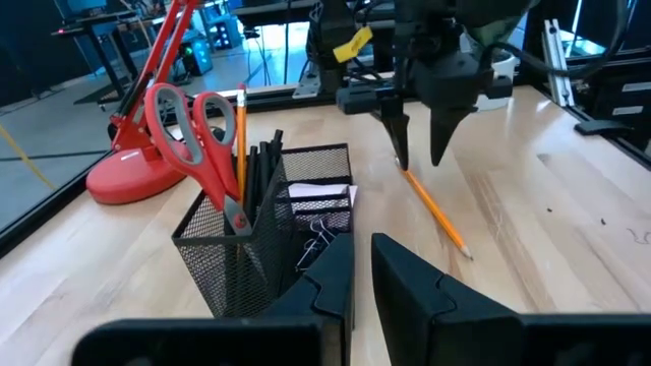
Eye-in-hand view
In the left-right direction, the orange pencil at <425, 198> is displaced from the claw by 0.092 m right.
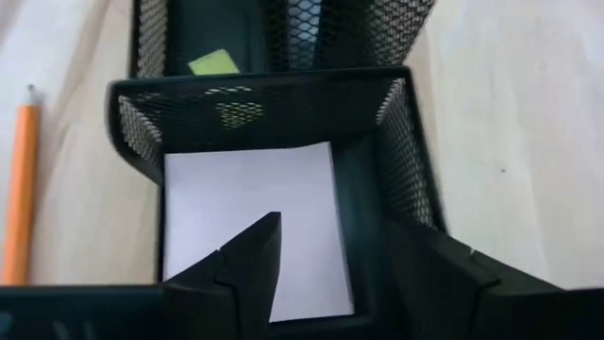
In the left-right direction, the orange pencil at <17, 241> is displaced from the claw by 0.131 m left.
